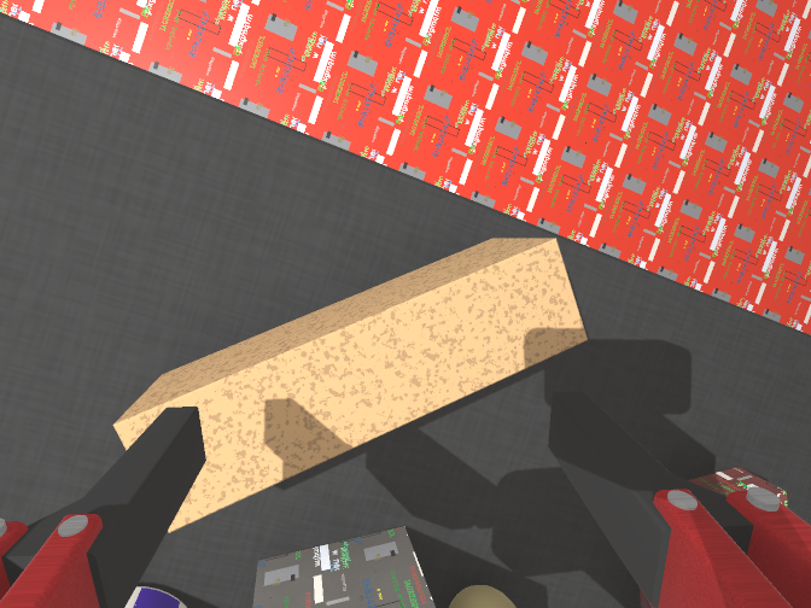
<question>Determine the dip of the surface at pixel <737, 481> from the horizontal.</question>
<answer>90°</answer>
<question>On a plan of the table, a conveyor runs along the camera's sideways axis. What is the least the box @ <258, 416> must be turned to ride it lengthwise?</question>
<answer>21°</answer>
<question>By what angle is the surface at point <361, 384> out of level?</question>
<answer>0°</answer>
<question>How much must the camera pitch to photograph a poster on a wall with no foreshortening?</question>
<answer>73°</answer>
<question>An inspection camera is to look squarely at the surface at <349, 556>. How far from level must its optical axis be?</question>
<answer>0°</answer>
